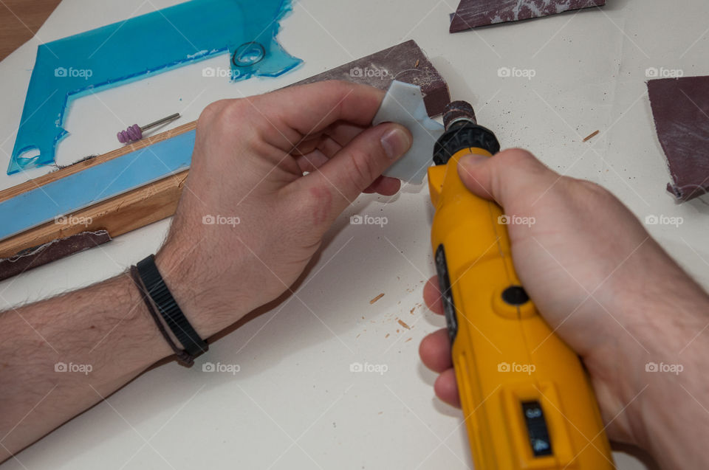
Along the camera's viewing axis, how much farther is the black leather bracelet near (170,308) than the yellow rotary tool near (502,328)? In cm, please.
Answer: about 7.3 centimetres
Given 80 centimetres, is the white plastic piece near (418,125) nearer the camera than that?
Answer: yes
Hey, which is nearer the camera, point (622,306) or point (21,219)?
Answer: point (622,306)
